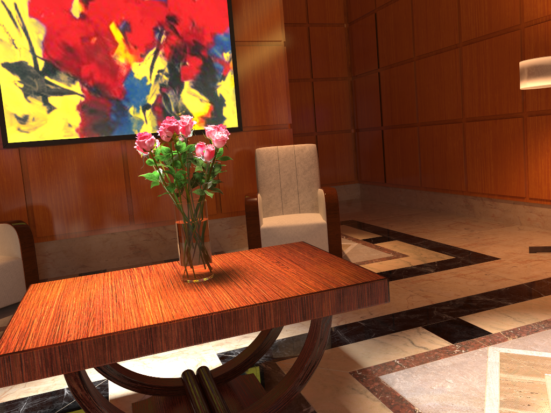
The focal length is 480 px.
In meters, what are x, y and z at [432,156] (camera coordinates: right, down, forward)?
(1.89, -0.37, 5.72)

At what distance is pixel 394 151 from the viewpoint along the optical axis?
6465mm

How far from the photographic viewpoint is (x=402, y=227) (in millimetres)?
5035

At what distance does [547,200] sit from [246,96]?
2918 millimetres

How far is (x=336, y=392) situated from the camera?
6.24 feet

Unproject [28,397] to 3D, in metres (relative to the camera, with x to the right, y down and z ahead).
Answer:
(-1.06, 0.91, 2.06)

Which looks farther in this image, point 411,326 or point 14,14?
point 14,14

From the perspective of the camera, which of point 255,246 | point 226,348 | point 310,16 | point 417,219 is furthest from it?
point 310,16

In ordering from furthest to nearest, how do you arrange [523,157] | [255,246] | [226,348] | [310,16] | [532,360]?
[310,16], [523,157], [255,246], [226,348], [532,360]

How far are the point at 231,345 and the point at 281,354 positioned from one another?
29 centimetres

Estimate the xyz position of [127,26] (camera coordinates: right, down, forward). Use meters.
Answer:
(-1.27, -1.38, 4.08)

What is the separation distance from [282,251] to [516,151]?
11.2 ft

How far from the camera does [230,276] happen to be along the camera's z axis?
5.72ft

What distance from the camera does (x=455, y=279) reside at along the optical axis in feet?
10.4

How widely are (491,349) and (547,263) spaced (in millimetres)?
1551

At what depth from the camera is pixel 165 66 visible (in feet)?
13.8

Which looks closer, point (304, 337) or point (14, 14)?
point (304, 337)

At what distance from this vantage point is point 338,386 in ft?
6.38

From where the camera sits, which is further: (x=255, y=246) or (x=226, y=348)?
(x=255, y=246)

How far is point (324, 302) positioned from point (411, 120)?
4.94 metres

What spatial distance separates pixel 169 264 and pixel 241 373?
1.76 ft

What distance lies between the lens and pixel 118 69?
4.07m

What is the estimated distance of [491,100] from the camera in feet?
15.7
